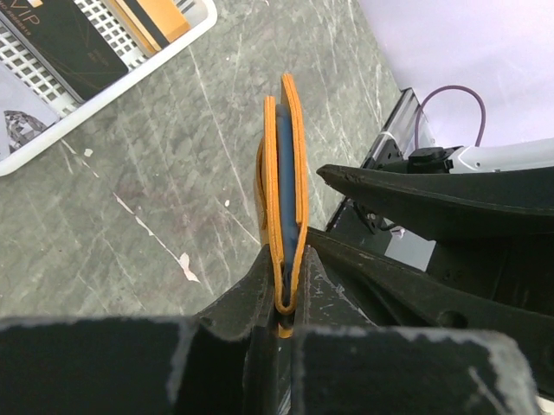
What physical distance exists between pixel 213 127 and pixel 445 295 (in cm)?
33.7

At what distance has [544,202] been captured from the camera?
12.3 cm

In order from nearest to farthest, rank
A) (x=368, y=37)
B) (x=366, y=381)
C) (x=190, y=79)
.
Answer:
(x=366, y=381) → (x=190, y=79) → (x=368, y=37)

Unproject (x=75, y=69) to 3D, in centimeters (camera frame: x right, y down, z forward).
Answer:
(-15.9, -11.0, 31.1)

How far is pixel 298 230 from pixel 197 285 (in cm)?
28.4

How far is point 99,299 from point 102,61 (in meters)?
0.197

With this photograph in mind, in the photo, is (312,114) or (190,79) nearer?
(190,79)

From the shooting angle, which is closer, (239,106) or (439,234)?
(439,234)

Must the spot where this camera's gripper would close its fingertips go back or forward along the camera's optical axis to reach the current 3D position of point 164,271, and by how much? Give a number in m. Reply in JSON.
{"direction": "forward", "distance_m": 0.204}

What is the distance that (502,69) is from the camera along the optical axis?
68.4cm

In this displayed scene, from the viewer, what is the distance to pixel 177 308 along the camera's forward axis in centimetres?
35.7

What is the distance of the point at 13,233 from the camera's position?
0.280 metres

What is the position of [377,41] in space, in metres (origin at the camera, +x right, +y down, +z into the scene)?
(0.213, -0.351, 0.770)

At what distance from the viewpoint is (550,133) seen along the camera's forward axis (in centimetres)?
71.3

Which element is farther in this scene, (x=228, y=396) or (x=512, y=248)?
(x=512, y=248)

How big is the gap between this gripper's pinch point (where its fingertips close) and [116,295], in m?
0.229

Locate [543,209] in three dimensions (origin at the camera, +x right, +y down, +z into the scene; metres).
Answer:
(0.093, 0.001, 0.122)

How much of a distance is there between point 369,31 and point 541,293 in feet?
2.275

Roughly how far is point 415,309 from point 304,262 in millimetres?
46

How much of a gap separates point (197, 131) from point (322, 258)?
279 millimetres

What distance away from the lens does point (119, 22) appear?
348 millimetres

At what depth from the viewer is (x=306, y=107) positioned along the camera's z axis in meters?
0.535

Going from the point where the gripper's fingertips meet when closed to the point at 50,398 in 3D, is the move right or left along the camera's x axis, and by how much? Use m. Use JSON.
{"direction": "left", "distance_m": 0.025}

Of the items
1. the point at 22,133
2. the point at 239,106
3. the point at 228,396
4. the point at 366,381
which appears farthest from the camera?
the point at 239,106

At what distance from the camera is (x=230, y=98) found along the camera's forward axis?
1.441 feet

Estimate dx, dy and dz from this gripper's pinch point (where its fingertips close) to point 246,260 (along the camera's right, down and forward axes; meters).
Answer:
(-0.040, 0.041, 0.272)

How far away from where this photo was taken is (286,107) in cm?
12.5
